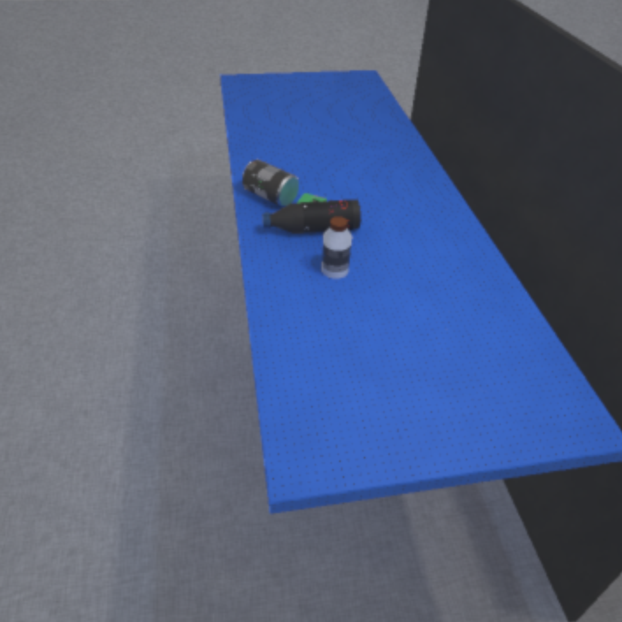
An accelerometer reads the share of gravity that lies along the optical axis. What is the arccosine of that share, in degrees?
45 deg
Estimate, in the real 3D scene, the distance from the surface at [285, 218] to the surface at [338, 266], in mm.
162 mm
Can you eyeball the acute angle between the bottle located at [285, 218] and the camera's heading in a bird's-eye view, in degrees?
79 deg
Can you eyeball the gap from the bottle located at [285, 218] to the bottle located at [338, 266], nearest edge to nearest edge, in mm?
75 mm
